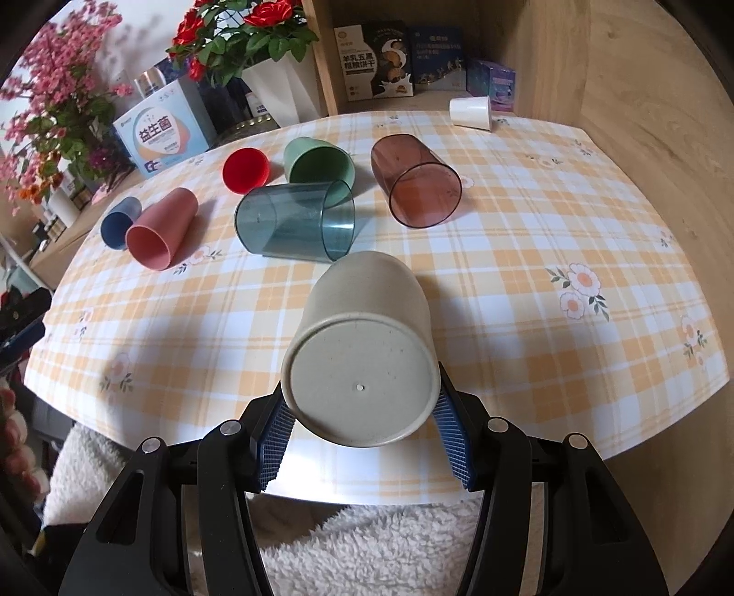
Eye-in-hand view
Input: Let me know the depth of the spot at pixel (590,267). (in millimetres) Roughly is fine.
Output: The spot at pixel (590,267) has a depth from the camera of 206 mm.
Input: distance from the spot at pixel (590,267) to the fluffy white rug at pixel (368,544)? (in millimetres) Roughly is fine.
Output: The real-world distance between the spot at pixel (590,267) and the fluffy white rug at pixel (368,544) is approximately 293 mm.
Input: How far apart are the spot at pixel (466,162) and the beige cup at pixel (362,348) in real space, point to point? (in millimetres) Roughly is fine.
Output: The beige cup at pixel (362,348) lies at a distance from the spot at pixel (466,162) of about 333 mm.
Input: Depth reading at the beige cup at pixel (362,348)? (in millimetres) Roughly is fine.
Output: The range from the camera to the beige cup at pixel (362,348) is 85 mm.
Input: Tell me whether the fluffy white rug at pixel (368,544) is closer to the camera than the spot at pixel (194,375).
Output: Yep
Input: Along the viewing direction, how far away is the spot at pixel (281,253)? (in millimetres) Roughly is fine.
Output: Seen from the camera, the spot at pixel (281,253) lies at a depth of 240 mm.
Input: What distance separates the spot at pixel (281,253) from the spot at pixel (194,375)? (in millimetres) Roughly is fine.
Output: The actual distance between the spot at pixel (281,253) and the spot at pixel (194,375) is close to 130 mm.
